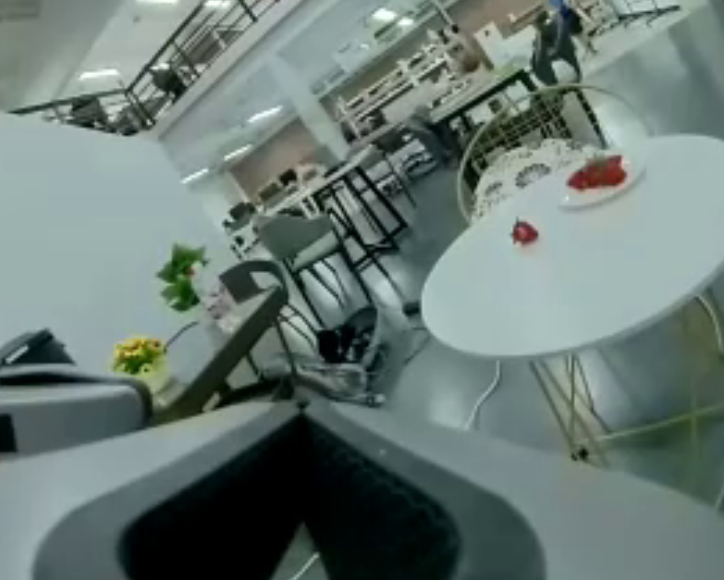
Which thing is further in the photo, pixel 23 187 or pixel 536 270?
pixel 23 187

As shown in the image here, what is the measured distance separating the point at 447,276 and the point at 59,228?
303.3 cm

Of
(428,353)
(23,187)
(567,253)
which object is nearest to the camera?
(567,253)

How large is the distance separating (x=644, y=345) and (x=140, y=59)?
6924 millimetres

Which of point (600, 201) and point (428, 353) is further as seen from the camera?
point (428, 353)

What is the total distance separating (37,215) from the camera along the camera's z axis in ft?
8.079

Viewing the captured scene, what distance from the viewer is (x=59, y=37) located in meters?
4.395

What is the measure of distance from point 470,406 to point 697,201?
1106 millimetres

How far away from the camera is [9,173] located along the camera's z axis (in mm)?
2389

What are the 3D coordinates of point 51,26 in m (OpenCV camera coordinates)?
(-4.370, -3.573, 4.172)

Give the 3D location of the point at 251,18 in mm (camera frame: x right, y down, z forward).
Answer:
(-1395, -3483, 4535)

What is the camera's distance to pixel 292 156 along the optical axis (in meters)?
5.430

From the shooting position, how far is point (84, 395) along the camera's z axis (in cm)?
17.1

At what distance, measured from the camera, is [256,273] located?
101.68 inches

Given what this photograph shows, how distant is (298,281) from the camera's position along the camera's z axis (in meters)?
2.794

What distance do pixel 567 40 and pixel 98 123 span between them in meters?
5.972

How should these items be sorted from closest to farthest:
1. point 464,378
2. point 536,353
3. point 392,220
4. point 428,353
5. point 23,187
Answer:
point 536,353
point 464,378
point 428,353
point 23,187
point 392,220

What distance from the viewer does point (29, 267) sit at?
7.430 ft

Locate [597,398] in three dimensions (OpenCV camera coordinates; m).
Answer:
(0.729, 0.352, 1.250)

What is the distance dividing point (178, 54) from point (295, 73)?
1.895m

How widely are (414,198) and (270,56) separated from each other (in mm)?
2648

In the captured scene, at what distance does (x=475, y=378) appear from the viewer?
1527 millimetres

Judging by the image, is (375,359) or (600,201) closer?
(600,201)
